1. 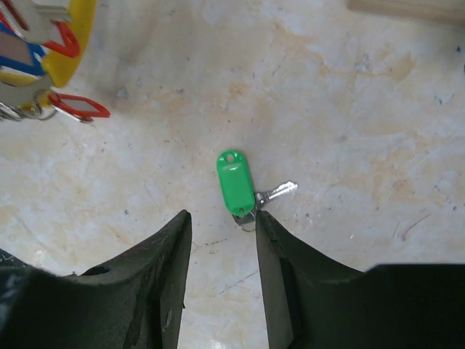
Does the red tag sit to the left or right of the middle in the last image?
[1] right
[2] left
2
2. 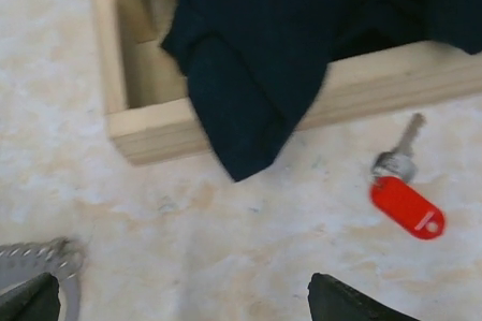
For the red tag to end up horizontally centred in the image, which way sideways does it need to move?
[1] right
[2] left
2
